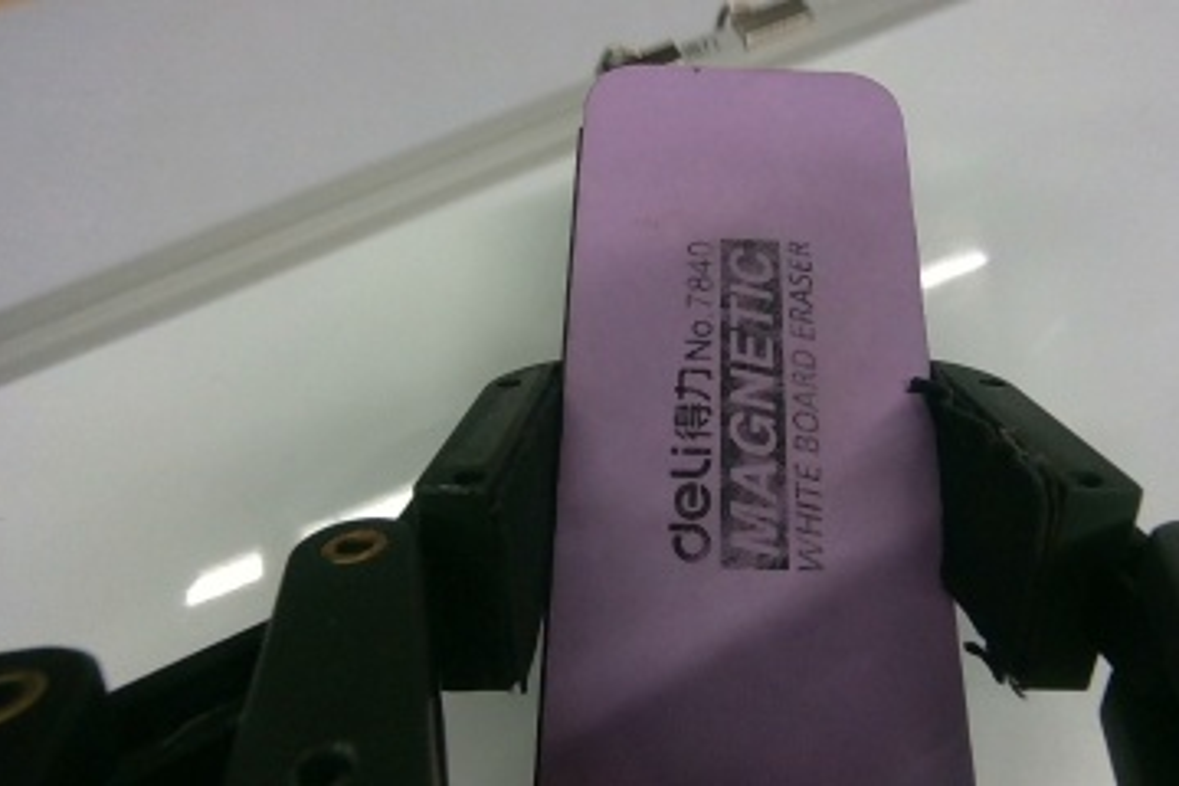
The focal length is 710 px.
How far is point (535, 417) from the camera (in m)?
0.080
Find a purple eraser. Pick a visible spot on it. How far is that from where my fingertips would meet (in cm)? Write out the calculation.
Where the fingertips would meet: pixel (735, 440), depth ≈ 11.4 cm
Purple eraser: pixel (754, 653), depth ≈ 7.8 cm
Forward = object depth − fingertip depth = 7.8 − 11.4 = -3.6 cm
Right of the fingertips ≈ -0.1 cm
Down from the fingertips ≈ 2.1 cm
Straight-line distance = √(forward² + right² + down²) = √((-3.6)² + (-0.1)² + 2.1²) = 4.2 cm
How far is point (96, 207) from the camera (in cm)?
17.4
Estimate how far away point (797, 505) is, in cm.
8.4
